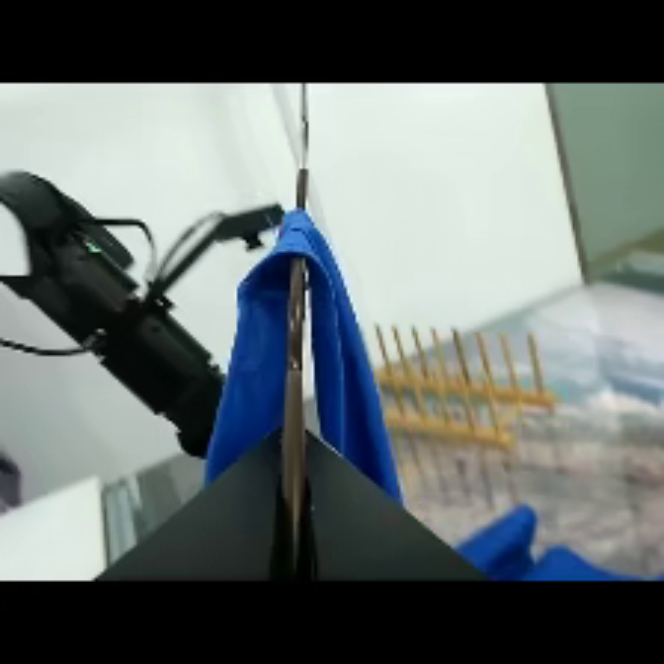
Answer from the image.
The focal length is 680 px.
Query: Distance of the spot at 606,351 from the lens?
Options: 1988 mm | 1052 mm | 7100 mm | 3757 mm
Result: 1052 mm
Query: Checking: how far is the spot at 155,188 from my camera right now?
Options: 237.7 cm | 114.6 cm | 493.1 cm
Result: 114.6 cm
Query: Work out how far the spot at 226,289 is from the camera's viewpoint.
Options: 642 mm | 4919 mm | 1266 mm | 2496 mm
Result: 1266 mm
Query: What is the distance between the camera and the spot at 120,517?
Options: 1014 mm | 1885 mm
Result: 1014 mm
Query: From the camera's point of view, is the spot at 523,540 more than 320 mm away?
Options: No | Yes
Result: Yes
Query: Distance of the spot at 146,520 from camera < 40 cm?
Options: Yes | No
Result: No
